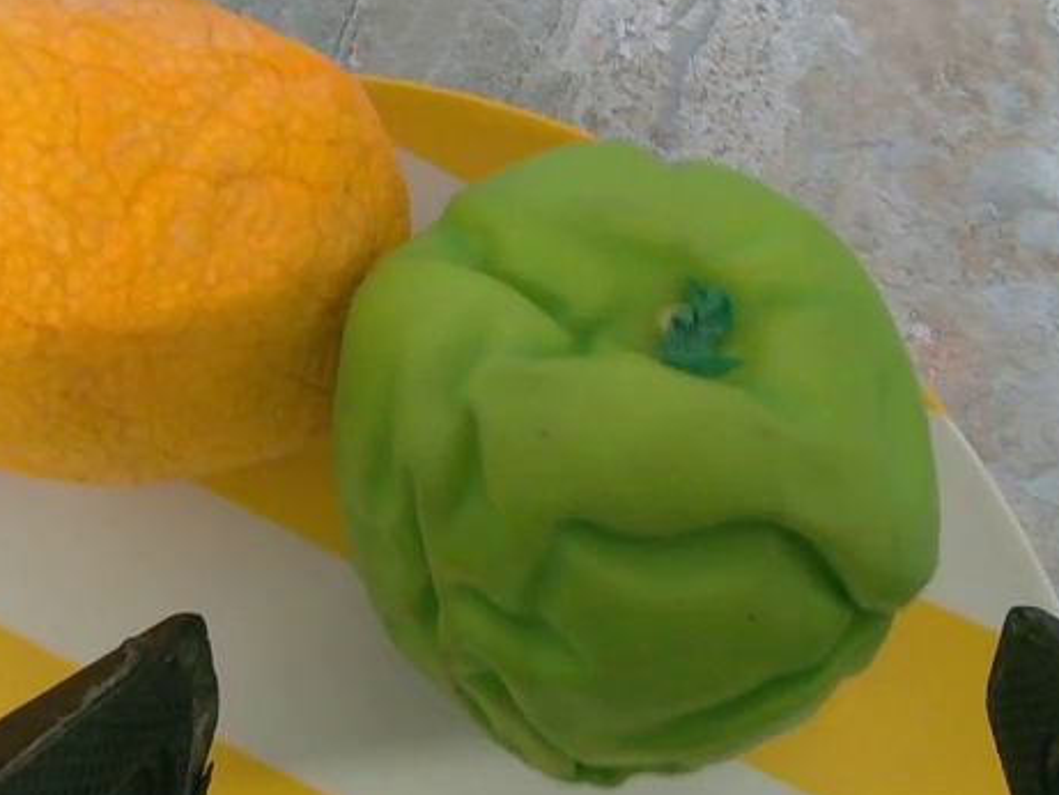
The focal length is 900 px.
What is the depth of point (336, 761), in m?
0.125
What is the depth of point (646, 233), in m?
0.094
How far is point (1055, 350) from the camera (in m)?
0.173
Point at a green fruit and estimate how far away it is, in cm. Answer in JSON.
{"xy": [637, 469], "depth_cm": 7.9}
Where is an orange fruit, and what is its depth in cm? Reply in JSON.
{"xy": [122, 198], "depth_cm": 8.7}
